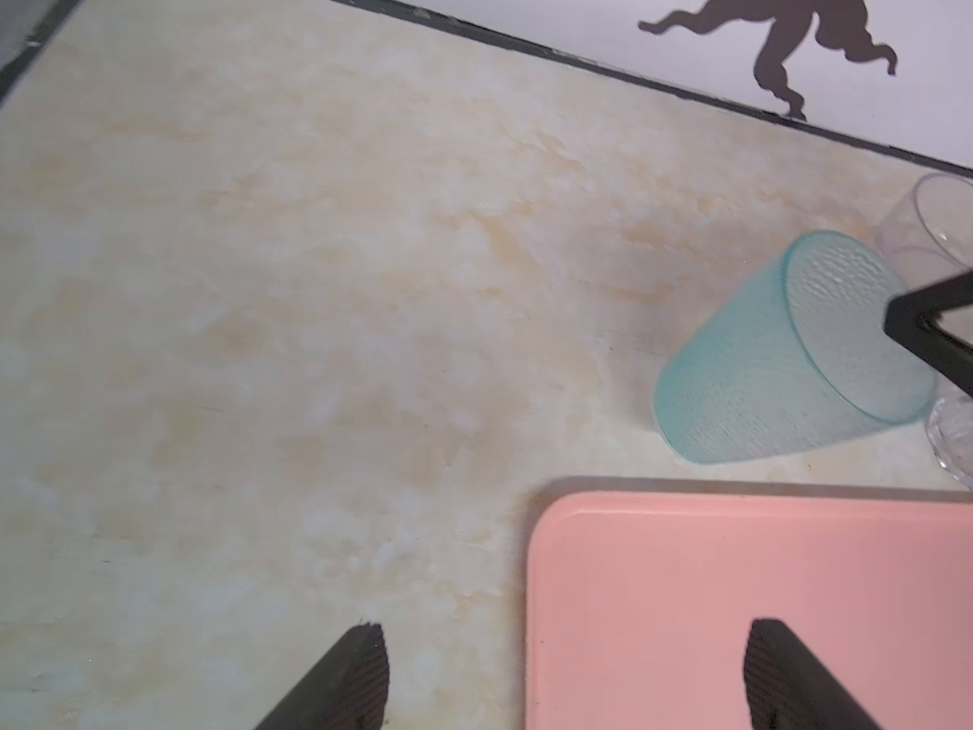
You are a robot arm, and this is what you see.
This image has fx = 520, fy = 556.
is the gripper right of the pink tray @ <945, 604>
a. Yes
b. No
b
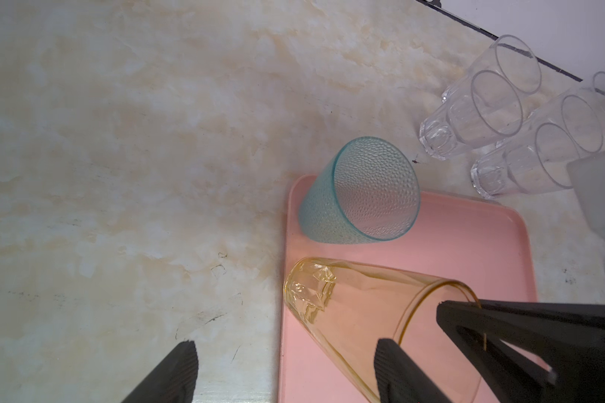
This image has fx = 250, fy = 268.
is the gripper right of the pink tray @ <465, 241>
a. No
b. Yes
a
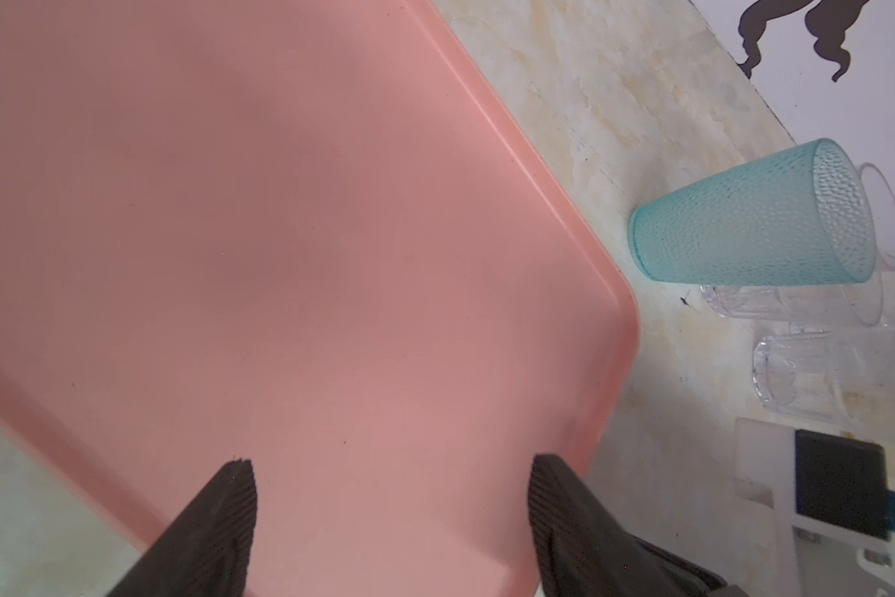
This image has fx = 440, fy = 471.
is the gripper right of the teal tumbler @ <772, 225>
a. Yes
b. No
b
